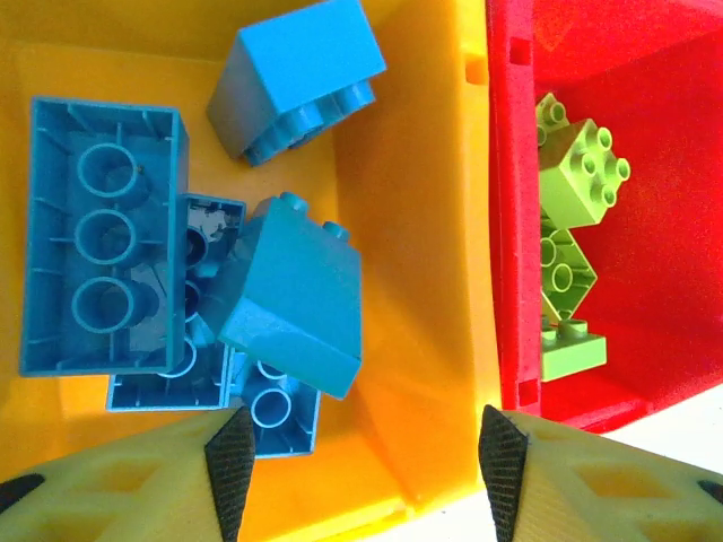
How do I reposition the tool tip sideways and up or down so it's aimed at the red container at pixel <630, 64> (cm)? Use signs: + is right and down.
(10.8, -6.7)
Which direction, left or right, aligns the end effector with the blue brick at pixel <282, 302>?
left
In this image, is the blue lego at pixel <299, 68> less than 10 centimetres from the tips of the fingers?
yes
The yellow bin at pixel <398, 174>: still ahead of the fingertips after they advance 10 centimetres in the direction they face?
no
From the wrist camera view, how far is the lime green brick at pixel <573, 350> from the fingertips (cm)?
8.4
I need to line up with the yellow bin at pixel <398, 174>. How far sideways (cm)? Use signs: + is right.
0.8
wrist view, how much up or down to line the jaws with the blue brick at pixel <282, 302> (cm)? Use signs: + is down.
-2.5
Up or down, and how much, to bring the fingers in line with the yellow bin at pixel <398, 174> in the wrist camera picture (cm)? Count down as positive.
-4.0
